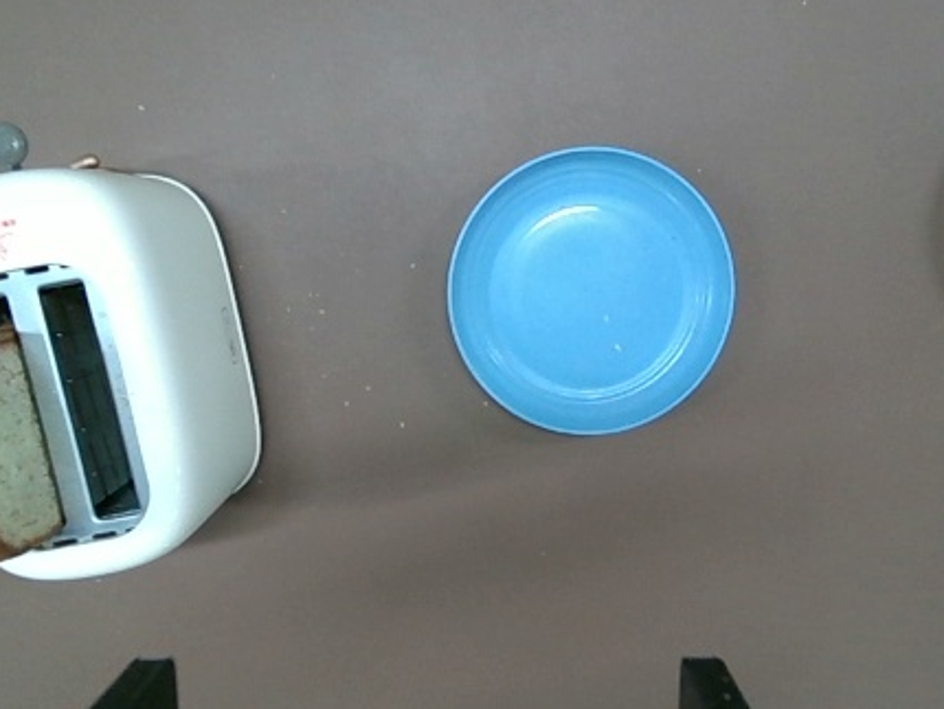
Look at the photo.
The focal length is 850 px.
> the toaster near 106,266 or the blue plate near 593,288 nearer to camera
toaster
